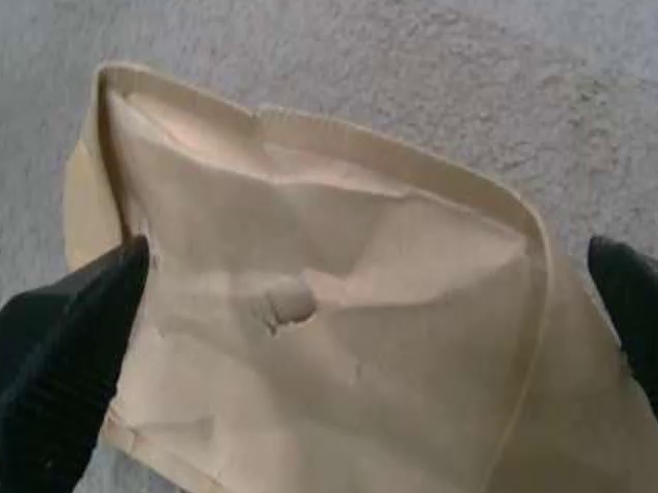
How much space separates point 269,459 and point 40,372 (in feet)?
0.304

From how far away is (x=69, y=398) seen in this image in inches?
3.46

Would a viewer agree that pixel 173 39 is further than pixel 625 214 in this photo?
Yes

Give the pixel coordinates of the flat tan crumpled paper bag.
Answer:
[333,329]

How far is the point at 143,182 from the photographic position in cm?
15.7

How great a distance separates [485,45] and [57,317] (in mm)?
200

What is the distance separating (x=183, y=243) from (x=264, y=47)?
0.373 ft

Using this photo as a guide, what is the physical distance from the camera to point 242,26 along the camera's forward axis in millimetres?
252

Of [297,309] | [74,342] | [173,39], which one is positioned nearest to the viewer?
[74,342]

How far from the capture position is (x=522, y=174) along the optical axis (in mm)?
204

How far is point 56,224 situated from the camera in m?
0.223

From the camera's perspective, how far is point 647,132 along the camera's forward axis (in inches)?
7.98

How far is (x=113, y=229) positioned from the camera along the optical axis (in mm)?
163

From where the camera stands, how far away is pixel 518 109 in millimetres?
215

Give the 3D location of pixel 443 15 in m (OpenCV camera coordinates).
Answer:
(0.054, -0.081, 0.238)

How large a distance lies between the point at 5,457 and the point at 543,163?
194mm

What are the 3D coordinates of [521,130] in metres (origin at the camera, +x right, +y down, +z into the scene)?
(0.080, -0.036, 0.211)

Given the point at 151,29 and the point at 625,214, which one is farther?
the point at 151,29
